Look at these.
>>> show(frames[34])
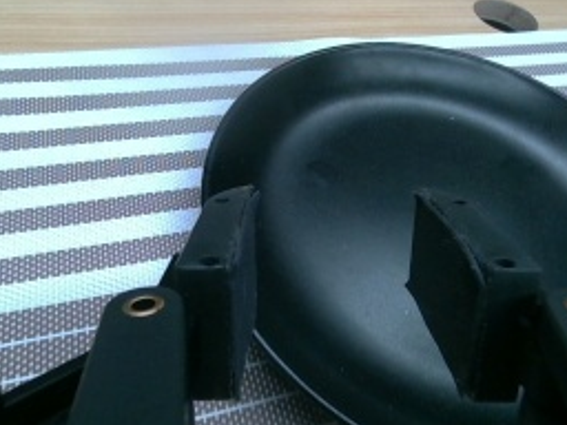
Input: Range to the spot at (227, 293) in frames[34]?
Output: 8.2 centimeters
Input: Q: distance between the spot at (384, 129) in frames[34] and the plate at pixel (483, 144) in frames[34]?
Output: 5.3 centimeters
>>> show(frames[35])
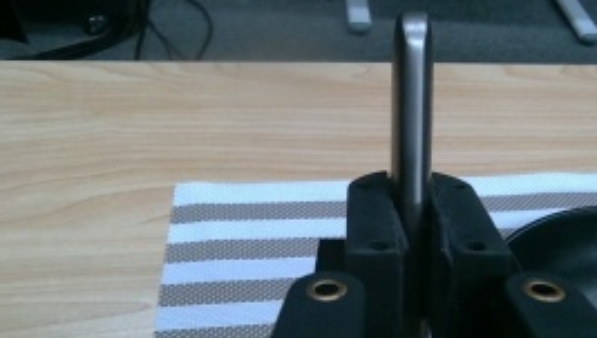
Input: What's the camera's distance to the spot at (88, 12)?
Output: 131.5 centimeters
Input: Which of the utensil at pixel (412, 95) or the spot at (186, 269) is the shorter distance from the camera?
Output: The utensil at pixel (412, 95)
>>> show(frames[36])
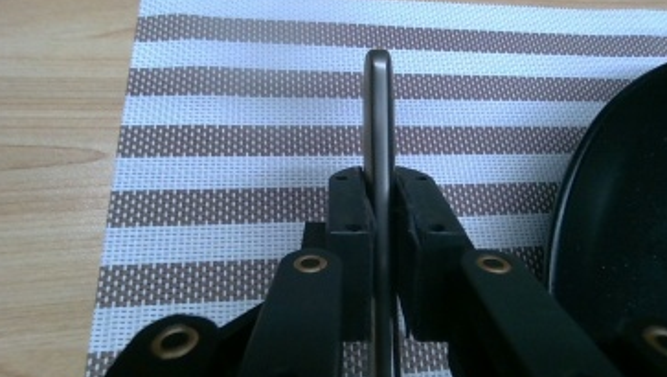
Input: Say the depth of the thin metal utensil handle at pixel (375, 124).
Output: 9.1 centimeters
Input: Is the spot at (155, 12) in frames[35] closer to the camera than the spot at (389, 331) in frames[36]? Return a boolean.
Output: False
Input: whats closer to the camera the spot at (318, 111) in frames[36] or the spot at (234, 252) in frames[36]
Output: The spot at (234, 252) in frames[36]
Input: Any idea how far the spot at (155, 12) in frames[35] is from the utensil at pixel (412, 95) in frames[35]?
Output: 153.2 centimeters
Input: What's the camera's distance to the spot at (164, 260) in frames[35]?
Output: 24.3 centimeters
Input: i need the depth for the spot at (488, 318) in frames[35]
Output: 7.5 centimeters
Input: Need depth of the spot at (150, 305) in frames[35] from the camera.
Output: 22.8 centimeters
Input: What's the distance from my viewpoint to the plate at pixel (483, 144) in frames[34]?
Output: 24.2 centimeters
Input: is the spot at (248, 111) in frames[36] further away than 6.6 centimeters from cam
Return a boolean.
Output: True
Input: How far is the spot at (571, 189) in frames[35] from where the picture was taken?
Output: 27.1 centimeters
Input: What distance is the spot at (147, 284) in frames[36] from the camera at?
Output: 11.3 centimeters
